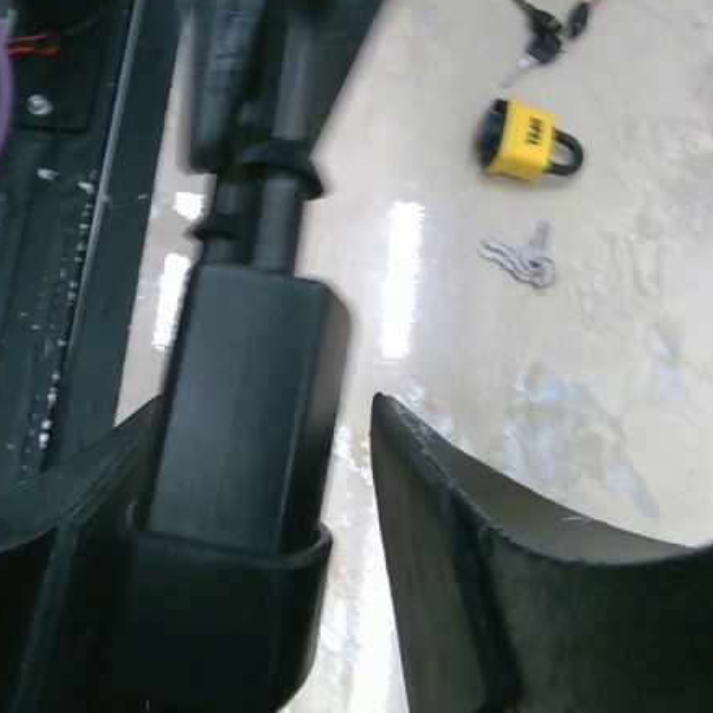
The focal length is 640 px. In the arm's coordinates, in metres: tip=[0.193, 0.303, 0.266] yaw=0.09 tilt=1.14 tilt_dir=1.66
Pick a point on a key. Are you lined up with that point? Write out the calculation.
Key: at (541, 52)
Spot straight below the gripper: (275, 409)
Offset right in the picture ≈ 0.188 m
Offset up in the picture ≈ 0.293 m
Picture right, in the arm's axes = (cos(yaw), sin(yaw)) = (cos(0.09), sin(0.09)) = (0.996, 0.090)
Picture up, in the arm's axes = (-sin(yaw), cos(yaw)) = (-0.090, 0.996)
Move = offset right * picture right + offset up * picture up = 0.188 * (0.996, 0.090) + 0.293 * (-0.090, 0.996) = (0.161, 0.309) m
Target = tip + move = (0.193, 0.303) + (0.161, 0.309) = (0.354, 0.612) m
Length of the move = sqrt(0.161^2 + 0.309^2) = 0.348 m
Lined up (within 0.02 m)? 0.348 >= 0.02, so no
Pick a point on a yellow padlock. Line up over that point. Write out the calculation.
Yellow padlock: at (516, 139)
Spot straight below the gripper: (275, 409)
Offset right in the picture ≈ 0.153 m
Offset up in the picture ≈ 0.209 m
Picture right, in the arm's axes = (cos(yaw), sin(yaw)) = (cos(0.09), sin(0.09)) = (0.996, 0.090)
Picture up, in the arm's axes = (-sin(yaw), cos(yaw)) = (-0.090, 0.996)
Move = offset right * picture right + offset up * picture up = 0.153 * (0.996, 0.090) + 0.209 * (-0.090, 0.996) = (0.134, 0.222) m
Target = tip + move = (0.193, 0.303) + (0.134, 0.222) = (0.327, 0.525) m
Length of the move = sqrt(0.134^2 + 0.222^2) = 0.259 m
Already lined up (within 0.02 m)? 0.259 >= 0.02, so no
